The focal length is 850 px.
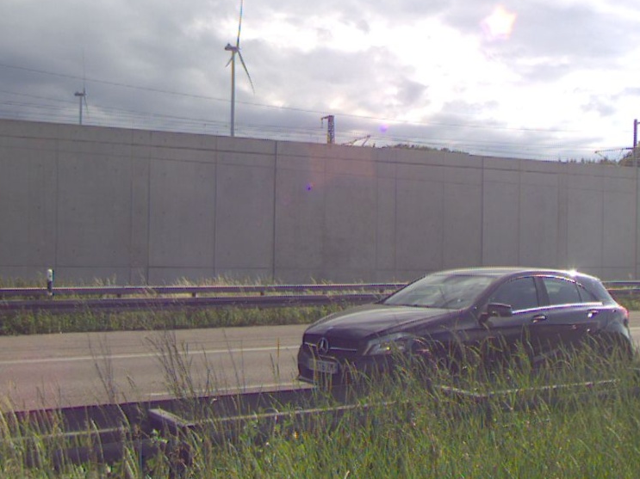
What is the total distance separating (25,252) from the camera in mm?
23923

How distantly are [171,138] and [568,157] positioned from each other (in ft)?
63.6

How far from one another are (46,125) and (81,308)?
7811 millimetres

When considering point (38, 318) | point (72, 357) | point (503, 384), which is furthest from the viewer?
point (38, 318)

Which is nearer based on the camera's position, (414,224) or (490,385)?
(490,385)

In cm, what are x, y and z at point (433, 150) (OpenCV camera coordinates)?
(432, -333, 3361)

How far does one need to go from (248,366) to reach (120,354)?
2.29 metres

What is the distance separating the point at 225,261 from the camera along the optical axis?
92.0 feet

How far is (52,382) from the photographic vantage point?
9.47 metres

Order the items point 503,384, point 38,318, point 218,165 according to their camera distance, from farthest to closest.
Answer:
point 218,165 → point 38,318 → point 503,384

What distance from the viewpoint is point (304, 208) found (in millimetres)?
29973

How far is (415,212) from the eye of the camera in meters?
33.1

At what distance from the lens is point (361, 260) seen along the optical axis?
103 ft

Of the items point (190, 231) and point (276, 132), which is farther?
point (276, 132)

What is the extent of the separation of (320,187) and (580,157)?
14.4 metres

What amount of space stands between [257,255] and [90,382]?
19255 millimetres

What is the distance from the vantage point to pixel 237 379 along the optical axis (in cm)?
1001

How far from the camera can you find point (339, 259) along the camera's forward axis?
30872 millimetres

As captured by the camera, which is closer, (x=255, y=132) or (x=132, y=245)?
(x=132, y=245)

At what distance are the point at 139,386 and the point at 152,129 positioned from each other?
18.0 meters

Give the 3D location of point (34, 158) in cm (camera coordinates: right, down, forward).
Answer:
(-840, -229, 2413)

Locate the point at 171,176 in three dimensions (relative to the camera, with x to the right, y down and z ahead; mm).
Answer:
(-4779, -1936, 26815)

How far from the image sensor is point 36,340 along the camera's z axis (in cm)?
1464
